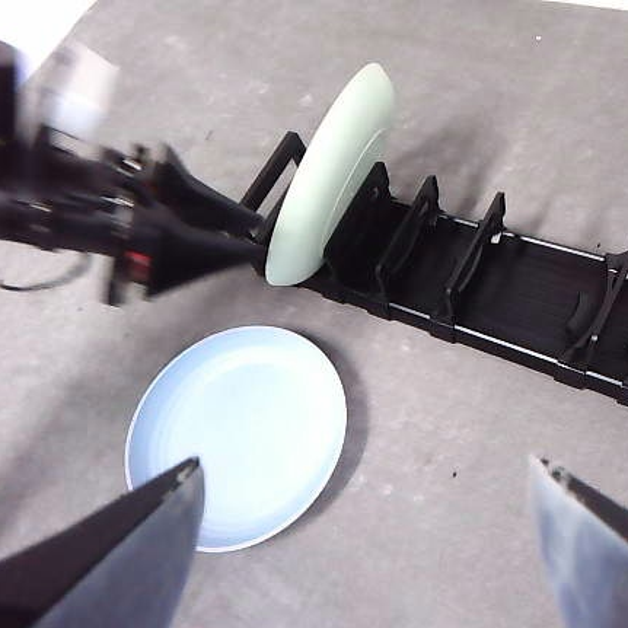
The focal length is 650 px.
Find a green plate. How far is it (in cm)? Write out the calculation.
Position in the image: (331, 166)
Edge pixels: (271, 285), (387, 73)
Size in the image = √((387 - 271)² + (285 - 73)²) = 242 px
True size ≈ 18.7 cm
Distance = focal length · true size / size in the image = 650 · 18.7 / 242 = 50.2 cm
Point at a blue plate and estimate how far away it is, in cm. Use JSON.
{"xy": [239, 429], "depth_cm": 58.2}
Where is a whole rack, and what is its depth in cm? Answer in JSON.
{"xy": [528, 312], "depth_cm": 56.0}
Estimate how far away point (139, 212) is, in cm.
43.4
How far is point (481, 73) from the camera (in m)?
0.703
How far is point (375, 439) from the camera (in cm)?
54.9
